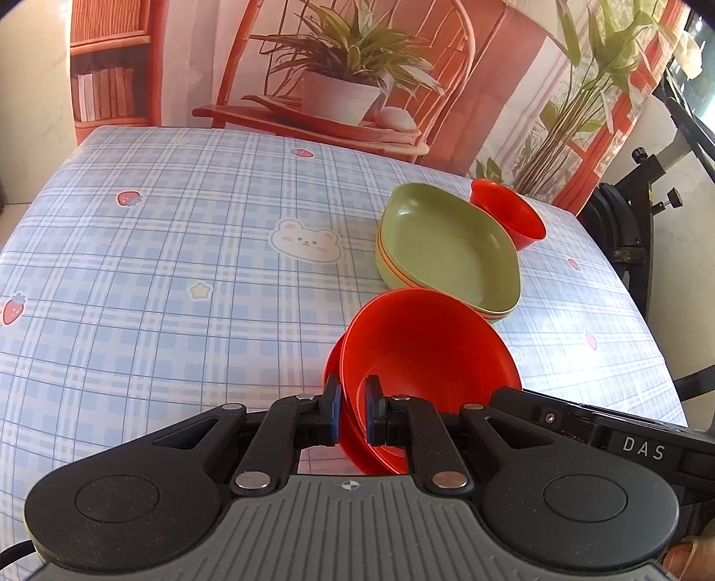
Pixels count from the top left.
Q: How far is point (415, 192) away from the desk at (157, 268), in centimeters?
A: 25.5 cm.
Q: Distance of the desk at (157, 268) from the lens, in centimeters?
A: 23.4 cm.
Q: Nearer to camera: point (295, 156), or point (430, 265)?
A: Point (430, 265).
